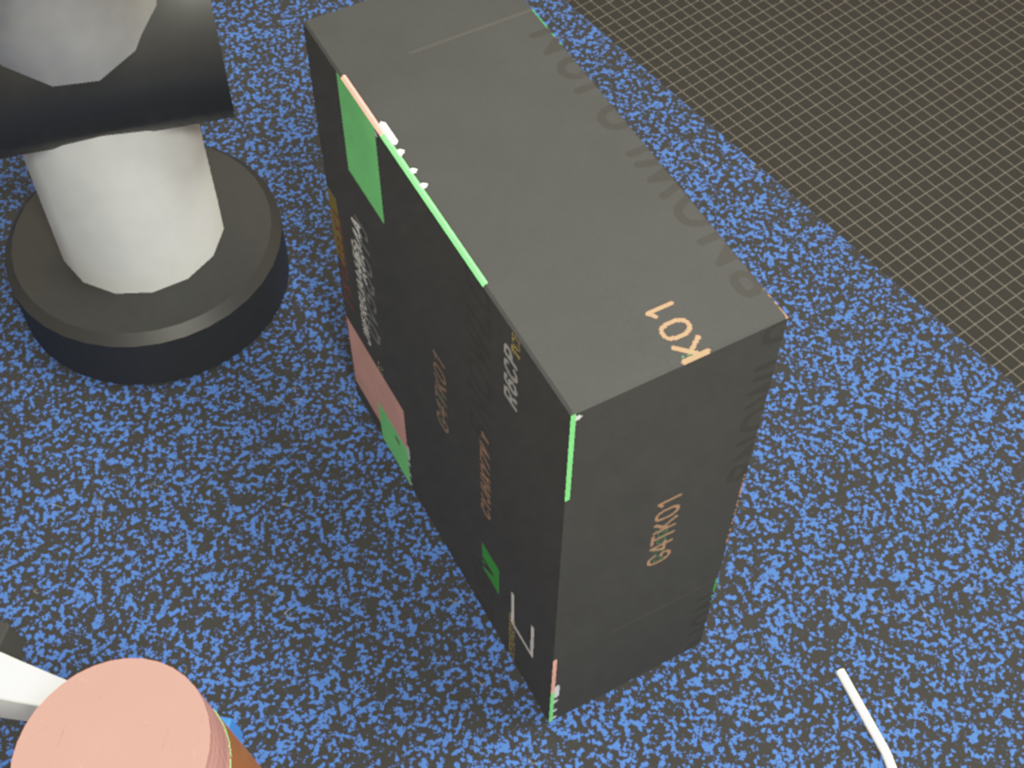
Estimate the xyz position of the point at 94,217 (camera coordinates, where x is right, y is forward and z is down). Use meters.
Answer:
(-0.164, 0.547, -0.065)

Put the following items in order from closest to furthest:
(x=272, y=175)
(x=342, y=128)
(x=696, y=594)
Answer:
1. (x=342, y=128)
2. (x=696, y=594)
3. (x=272, y=175)

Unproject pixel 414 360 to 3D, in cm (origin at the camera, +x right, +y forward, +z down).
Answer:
(-3.3, 47.8, -0.8)

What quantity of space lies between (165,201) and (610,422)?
0.26 metres

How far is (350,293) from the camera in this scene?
0.53 m

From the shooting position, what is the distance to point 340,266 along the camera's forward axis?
52.7 cm

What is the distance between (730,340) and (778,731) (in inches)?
8.23

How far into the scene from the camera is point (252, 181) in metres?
0.62

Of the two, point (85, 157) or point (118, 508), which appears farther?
point (118, 508)

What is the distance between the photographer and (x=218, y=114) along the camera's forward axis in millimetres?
516

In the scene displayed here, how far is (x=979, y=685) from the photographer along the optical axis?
0.52m

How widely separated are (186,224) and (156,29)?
0.11 metres

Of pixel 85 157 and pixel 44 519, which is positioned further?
pixel 44 519

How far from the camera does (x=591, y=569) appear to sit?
42.7cm

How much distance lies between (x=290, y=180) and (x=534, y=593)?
29.5 centimetres

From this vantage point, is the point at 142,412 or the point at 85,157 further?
the point at 142,412

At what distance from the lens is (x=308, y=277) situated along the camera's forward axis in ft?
2.09

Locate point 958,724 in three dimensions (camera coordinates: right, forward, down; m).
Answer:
(0.165, 0.515, 0.126)

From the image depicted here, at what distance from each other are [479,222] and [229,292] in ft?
0.75

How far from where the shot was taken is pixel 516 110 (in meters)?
0.41

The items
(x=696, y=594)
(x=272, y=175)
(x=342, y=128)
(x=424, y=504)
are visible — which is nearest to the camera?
(x=342, y=128)

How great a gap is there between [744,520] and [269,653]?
0.20 meters

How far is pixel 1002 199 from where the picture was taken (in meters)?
1.93
